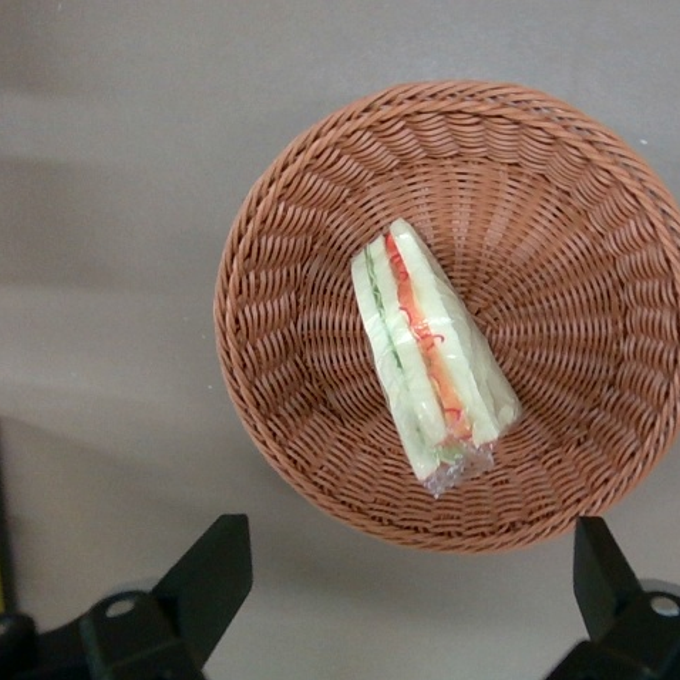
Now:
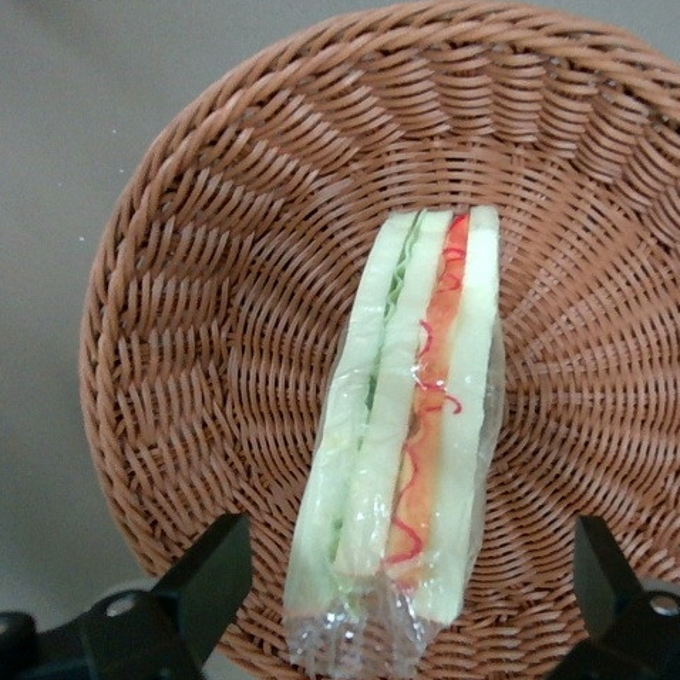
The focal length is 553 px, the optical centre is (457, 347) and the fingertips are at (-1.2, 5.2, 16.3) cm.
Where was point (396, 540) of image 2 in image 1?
[448, 417]
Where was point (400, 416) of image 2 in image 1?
[417, 360]
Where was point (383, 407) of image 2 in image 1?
[407, 362]
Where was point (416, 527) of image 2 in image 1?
[453, 405]
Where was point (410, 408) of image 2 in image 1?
[420, 354]
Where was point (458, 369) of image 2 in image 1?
[431, 318]
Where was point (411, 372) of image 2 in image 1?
[410, 336]
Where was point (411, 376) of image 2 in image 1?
[411, 338]
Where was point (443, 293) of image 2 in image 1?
[401, 285]
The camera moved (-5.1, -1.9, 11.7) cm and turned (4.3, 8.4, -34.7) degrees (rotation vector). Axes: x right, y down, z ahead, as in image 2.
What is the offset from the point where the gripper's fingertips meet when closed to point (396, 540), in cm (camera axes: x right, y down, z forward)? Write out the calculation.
Match in image 1: (448, 417)
Lens distortion: small
Without the rotation = (448, 417) rotated by (-4.3, -8.4, 34.7) degrees = (318, 416)
Disparity in y = 416 − 540 = -124 px
Pixels from centre = 416 − 347 = 69 px
Depth = (focal length × move down − pixels from centre × move ahead) ÷ disparity = (553 × (-1.9) − 69 × 11.7) ÷ (-124) = (-1050.7 − 807.3) ÷ (-124) = -1858 ÷ (-124) = 15.0 cm
Right of the camera = (x − centre x) × depth ÷ focal length = (396 − 457) × 15.0 ÷ 553 = -1.7 cm
Down from the camera = (y − centre y) × depth ÷ focal length = (540 − 347) × 15.0 ÷ 553 = 5.2 cm
Offset = (right, down, depth) − fingertips = (-1.7, 5.2, 15.0) − (-1.2, 5.2, 16.3) = (-0.5, 0.0, -1.3) cm
Would closing now pinch that exact spot? yes
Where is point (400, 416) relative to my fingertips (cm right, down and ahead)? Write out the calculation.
Match in image 1: (417, 360)
Lens distortion: small
Without the rotation = (417, 360) rotated by (-4.3, -8.4, 34.7) degrees = (326, 350)
Disparity in x = 326 − 400 = -74 px
Pixels from centre = 326 − 457 = -131 px
Depth = (focal length × move right − pixels from centre × move ahead) ÷ disparity = (553 × (-5.1) − (-131) × 11.7) ÷ (-74) = (-2820.3 − (-1532.7)) ÷ (-74) = -1287.6 ÷ (-74) = 17.4 cm
Right of the camera = (x − centre x) × depth ÷ focal length = (400 − 457) × 17.4 ÷ 553 = -1.8 cm
Down from the camera = (y − centre y) × depth ÷ focal length = (416 − 347) × 17.4 ÷ 553 = 2.2 cm
Offset = (right, down, depth) − fingertips = (-1.8, 2.2, 17.4) − (-1.2, 5.2, 16.3) = (-0.6, -3.0, 1.1) cm
Would closing now pinch that exact spot? no
